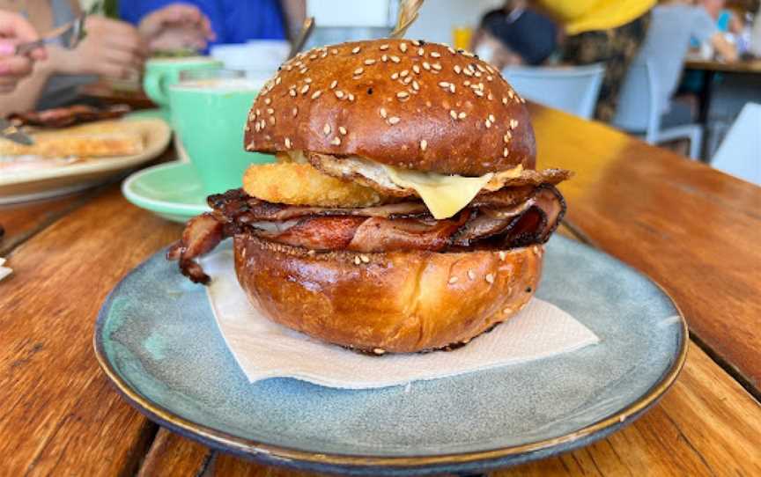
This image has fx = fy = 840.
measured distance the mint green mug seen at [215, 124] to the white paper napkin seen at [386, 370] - 0.222 m
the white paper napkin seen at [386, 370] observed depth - 0.311 m
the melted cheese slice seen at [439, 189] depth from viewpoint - 0.325 m
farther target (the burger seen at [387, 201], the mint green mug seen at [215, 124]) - the mint green mug
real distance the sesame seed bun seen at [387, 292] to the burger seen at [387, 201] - 0.045 m
